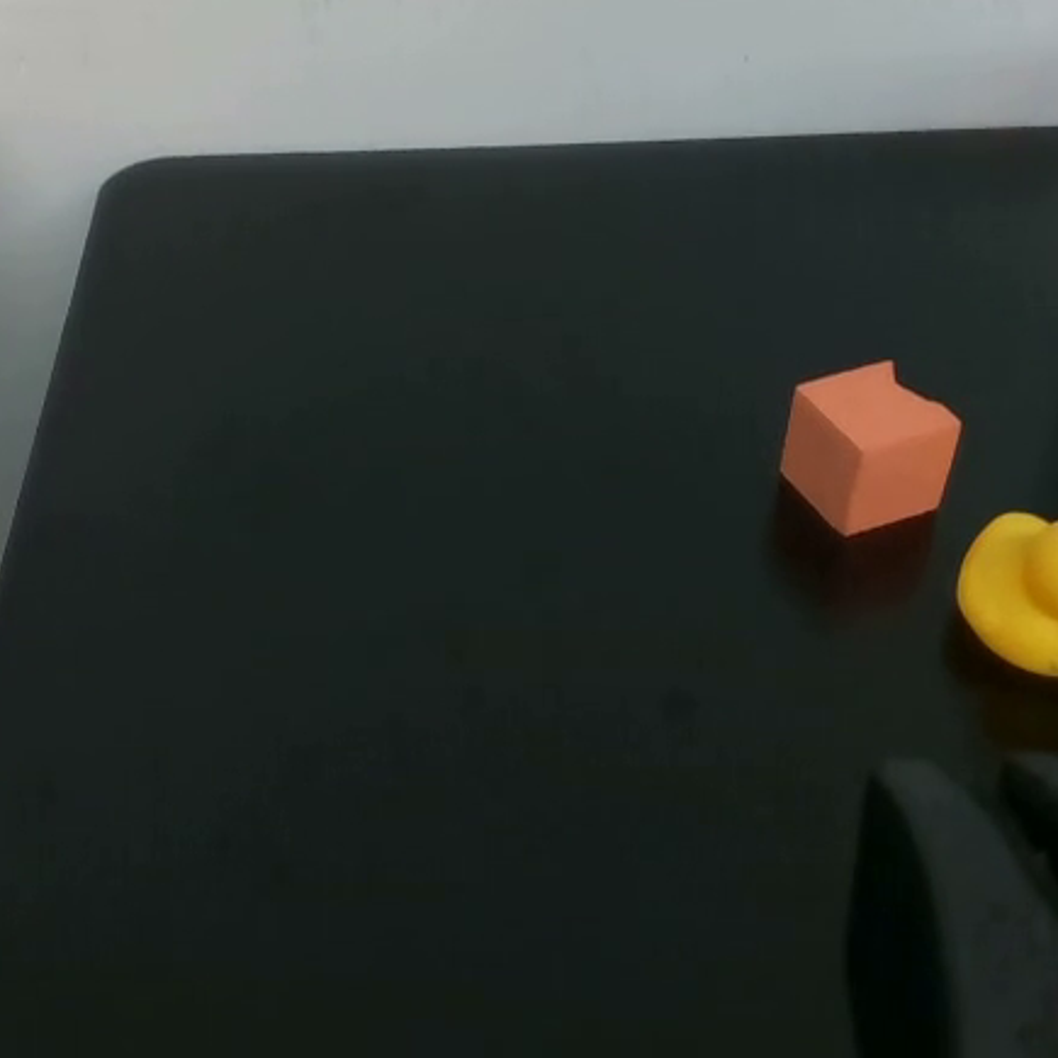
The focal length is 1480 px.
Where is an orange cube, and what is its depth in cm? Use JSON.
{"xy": [869, 446], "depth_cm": 47.2}
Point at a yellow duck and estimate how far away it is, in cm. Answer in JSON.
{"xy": [1051, 592], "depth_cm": 43.3}
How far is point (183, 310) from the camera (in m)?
0.603
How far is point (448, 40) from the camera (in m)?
0.692
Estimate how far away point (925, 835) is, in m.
0.100
